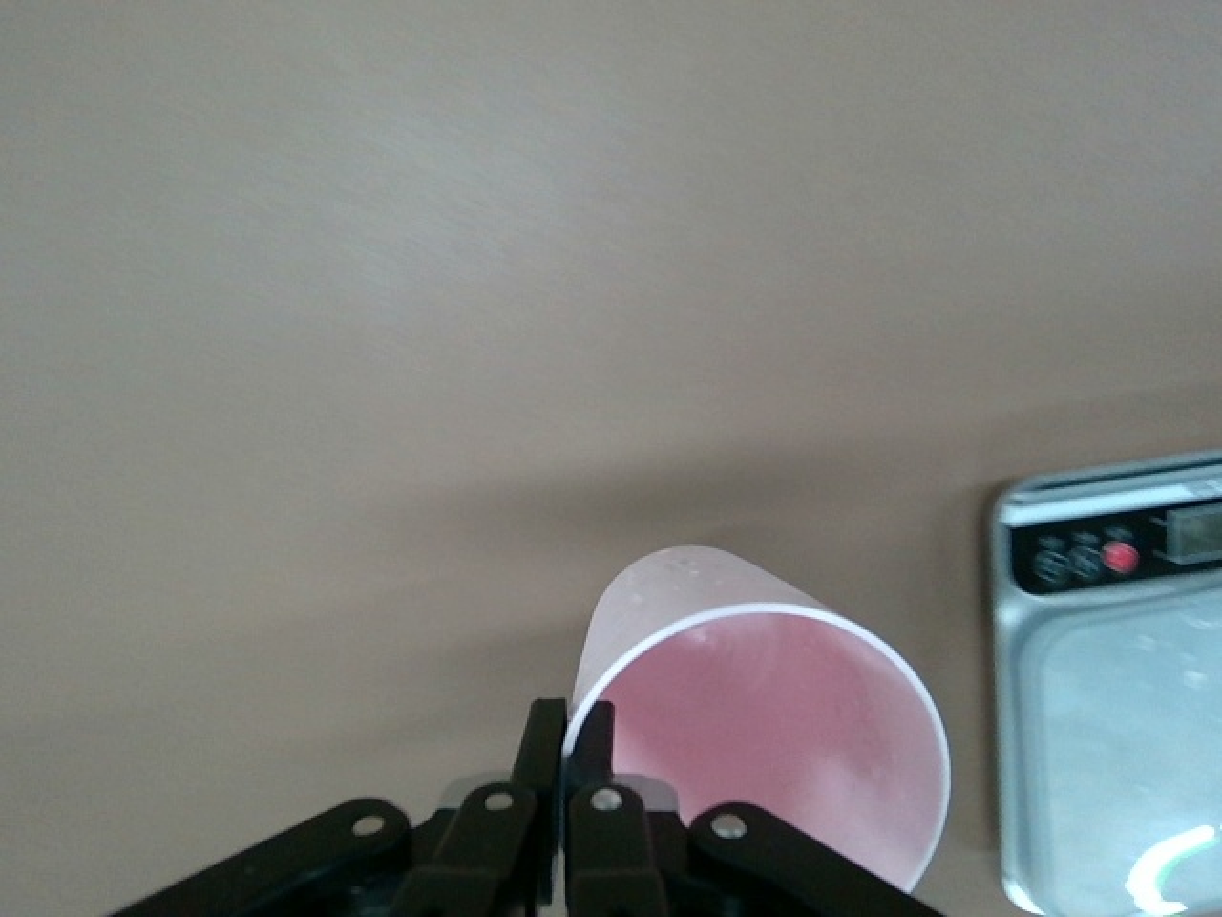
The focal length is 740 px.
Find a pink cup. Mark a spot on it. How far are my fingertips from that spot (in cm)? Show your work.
Where the fingertips would meet: at (570, 746), depth: about 16.4 cm
Pink cup: at (753, 696), depth: about 22.1 cm
Forward = object depth - fingertip depth = 22.1 - 16.4 = 5.7 cm
Right of the fingertips: about 5.1 cm
Down from the fingertips: about 0.7 cm
Total distance = sqrt(forward^2 + right^2 + down^2) = sqrt(5.7^2 + 5.1^2 + 0.7^2) = 7.7 cm
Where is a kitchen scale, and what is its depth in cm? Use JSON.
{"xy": [1104, 553], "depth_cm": 29.5}
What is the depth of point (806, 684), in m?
0.207
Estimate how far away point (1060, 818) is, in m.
0.303
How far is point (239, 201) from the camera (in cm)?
26.6
